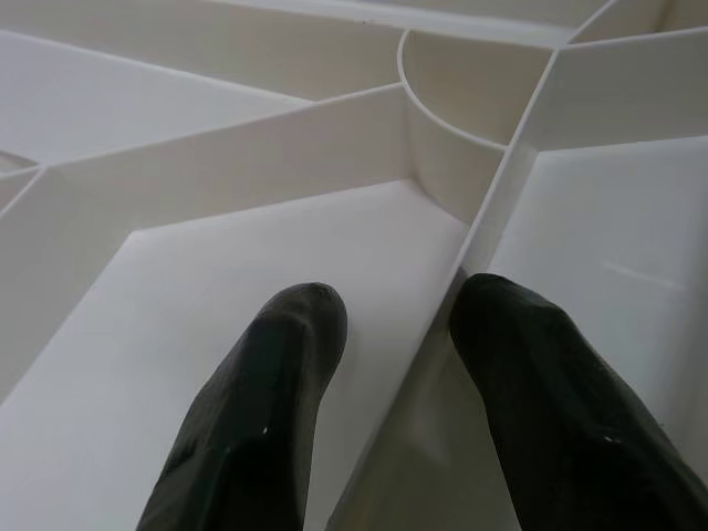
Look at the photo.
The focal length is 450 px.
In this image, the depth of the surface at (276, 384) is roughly 6.1 cm.
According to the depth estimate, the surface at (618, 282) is 10.7 cm from the camera.
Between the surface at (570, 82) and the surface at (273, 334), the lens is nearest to the surface at (273, 334).
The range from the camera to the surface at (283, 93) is 17.3 cm.
